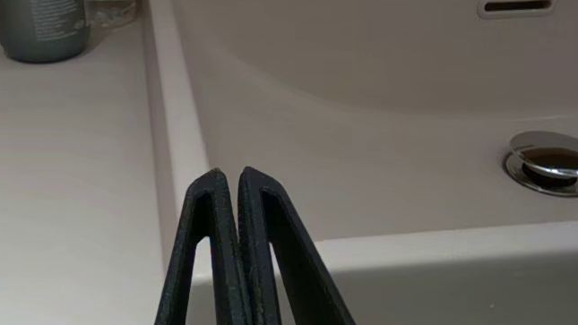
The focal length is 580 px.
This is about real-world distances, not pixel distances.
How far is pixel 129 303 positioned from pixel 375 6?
351 mm

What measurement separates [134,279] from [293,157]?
0.200 meters

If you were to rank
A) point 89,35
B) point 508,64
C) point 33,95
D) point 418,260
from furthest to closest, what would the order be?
point 508,64 → point 89,35 → point 33,95 → point 418,260

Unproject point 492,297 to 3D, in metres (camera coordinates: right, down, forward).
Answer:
(0.071, 0.049, 0.219)

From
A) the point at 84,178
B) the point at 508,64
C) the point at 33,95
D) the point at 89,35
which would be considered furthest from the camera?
the point at 508,64

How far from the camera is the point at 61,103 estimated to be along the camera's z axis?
38.8cm

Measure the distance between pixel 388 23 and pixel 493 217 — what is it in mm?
183

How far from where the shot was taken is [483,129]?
1.789 ft

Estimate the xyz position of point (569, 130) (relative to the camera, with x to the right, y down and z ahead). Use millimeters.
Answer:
(235, -25, 552)

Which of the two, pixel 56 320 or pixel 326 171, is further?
pixel 326 171

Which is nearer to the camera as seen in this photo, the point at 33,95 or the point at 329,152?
the point at 33,95

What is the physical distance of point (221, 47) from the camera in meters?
0.478

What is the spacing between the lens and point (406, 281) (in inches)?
7.93

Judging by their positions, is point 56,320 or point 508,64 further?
point 508,64

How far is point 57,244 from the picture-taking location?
10.64 inches

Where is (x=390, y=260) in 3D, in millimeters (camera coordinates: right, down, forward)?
(32, 32, 197)

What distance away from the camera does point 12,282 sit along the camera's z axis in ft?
0.807

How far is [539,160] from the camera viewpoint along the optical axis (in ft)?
1.578

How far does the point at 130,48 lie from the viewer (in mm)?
471

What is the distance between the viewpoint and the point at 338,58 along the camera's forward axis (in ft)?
1.675

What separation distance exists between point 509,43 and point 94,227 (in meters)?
0.408

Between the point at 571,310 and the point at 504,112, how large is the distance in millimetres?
353

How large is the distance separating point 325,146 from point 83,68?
19.8cm
